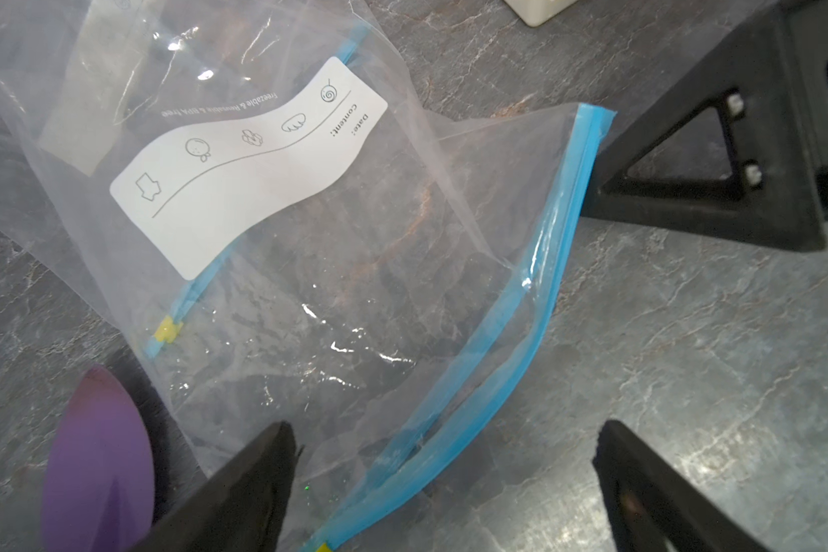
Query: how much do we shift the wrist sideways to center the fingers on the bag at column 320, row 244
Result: Compared with the fingertips, the bag at column 320, row 244 sits off to the side by 7.0 centimetres to the left.
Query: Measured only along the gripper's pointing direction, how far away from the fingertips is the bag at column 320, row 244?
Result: Projected onto the approach axis, the distance from the fingertips to the bag at column 320, row 244 comes to 12.2 centimetres.
